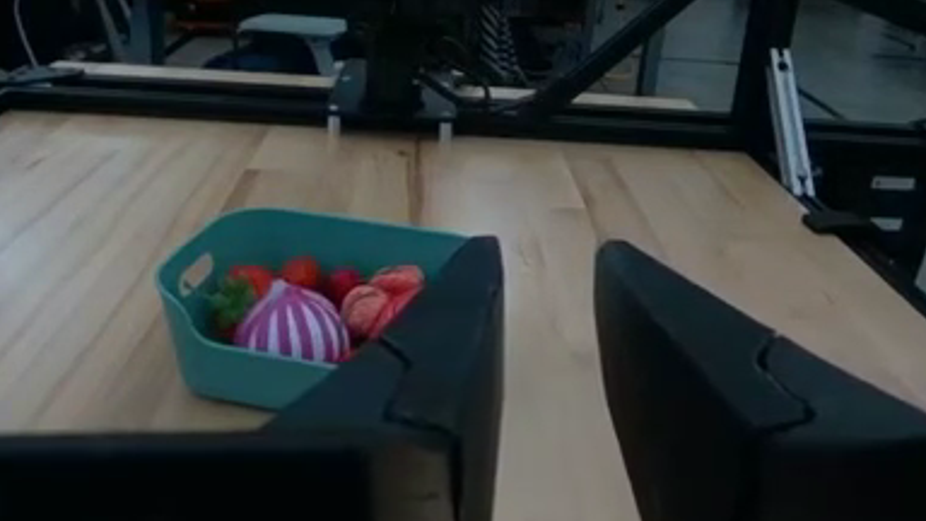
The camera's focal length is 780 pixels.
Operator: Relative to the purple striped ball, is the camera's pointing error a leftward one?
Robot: no
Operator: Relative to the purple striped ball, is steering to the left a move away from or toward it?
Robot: toward
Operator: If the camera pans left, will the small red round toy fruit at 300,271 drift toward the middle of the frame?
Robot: yes
